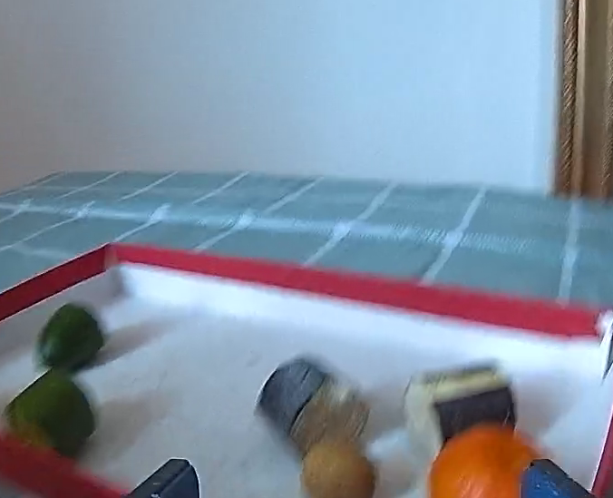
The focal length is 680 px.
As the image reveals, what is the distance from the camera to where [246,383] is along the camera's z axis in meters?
0.321

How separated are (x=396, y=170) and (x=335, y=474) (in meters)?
0.767

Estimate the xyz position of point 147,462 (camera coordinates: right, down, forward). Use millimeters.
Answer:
(-66, 86, 264)

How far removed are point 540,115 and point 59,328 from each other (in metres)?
0.755

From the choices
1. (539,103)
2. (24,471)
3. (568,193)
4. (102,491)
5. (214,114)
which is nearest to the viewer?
(102,491)

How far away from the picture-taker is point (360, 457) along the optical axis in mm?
228

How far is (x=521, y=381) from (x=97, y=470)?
0.644 ft

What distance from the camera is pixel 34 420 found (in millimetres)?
245

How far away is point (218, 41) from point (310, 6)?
0.456 feet

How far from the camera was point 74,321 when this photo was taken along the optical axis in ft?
1.107

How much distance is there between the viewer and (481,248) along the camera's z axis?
0.500 m

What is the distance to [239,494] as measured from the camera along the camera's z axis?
0.243 metres

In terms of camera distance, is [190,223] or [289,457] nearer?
[289,457]

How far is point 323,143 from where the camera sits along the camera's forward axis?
0.961m

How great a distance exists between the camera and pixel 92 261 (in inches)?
16.64

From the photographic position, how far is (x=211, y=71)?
0.952 m

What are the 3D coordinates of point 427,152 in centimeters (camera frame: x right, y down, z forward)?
(16.9, -13.7, 94.2)

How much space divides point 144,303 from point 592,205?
0.427m

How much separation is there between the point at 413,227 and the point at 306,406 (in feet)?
1.075

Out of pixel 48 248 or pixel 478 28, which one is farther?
pixel 478 28

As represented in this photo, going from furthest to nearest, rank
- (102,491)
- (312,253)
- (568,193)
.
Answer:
1. (568,193)
2. (312,253)
3. (102,491)

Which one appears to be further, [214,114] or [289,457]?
[214,114]

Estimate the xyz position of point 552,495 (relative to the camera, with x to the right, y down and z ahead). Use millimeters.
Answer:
(43, 43, 107)
